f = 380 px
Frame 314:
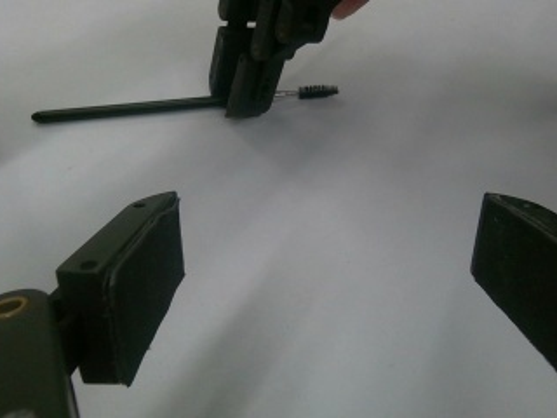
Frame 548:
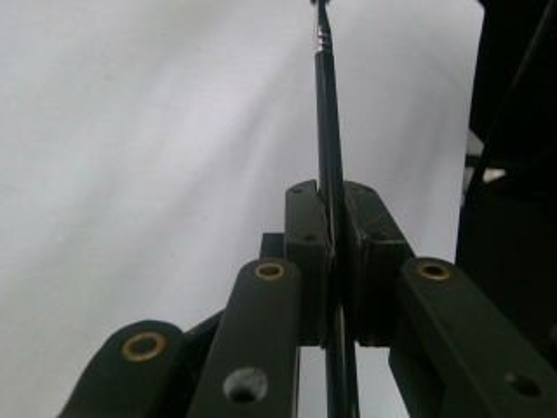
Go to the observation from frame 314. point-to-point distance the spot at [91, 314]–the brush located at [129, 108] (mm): 165
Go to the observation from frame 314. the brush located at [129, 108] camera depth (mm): 206
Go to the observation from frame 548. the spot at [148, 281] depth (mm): 134
